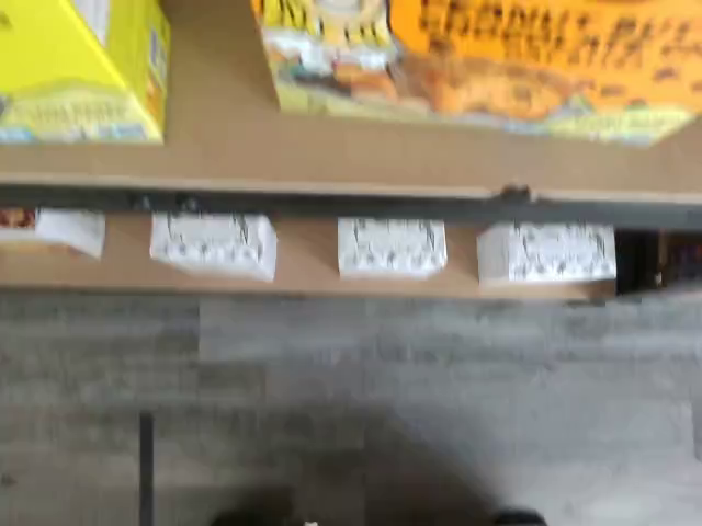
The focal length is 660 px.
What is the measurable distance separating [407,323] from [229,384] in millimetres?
275

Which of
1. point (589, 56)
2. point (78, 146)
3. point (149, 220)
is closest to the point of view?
point (589, 56)

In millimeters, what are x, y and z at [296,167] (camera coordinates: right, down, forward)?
(-26, -45, 273)

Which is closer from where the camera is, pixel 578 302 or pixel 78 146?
pixel 78 146

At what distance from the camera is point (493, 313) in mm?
984

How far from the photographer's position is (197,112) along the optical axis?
10.78 inches

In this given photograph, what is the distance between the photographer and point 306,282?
91.4cm

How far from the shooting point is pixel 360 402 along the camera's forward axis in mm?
970

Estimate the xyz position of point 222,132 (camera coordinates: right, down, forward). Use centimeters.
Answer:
(-5.7, -5.9, 27.3)

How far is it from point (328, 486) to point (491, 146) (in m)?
0.781

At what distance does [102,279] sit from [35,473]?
0.304 metres

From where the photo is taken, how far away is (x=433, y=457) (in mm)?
966

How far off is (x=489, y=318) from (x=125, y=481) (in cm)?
57.7

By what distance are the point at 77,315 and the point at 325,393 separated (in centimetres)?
37.8

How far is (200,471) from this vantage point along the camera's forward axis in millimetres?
955

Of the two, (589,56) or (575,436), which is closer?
(589,56)

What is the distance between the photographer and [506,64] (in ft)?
0.661

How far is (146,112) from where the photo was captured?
24.7 centimetres

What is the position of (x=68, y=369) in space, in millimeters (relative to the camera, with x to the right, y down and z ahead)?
(-421, 136, 961)

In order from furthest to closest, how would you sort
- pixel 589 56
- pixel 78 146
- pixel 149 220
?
pixel 149 220 > pixel 78 146 > pixel 589 56

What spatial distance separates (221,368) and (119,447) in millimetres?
181

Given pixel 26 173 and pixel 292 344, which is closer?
pixel 26 173

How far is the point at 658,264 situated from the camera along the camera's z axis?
0.830m
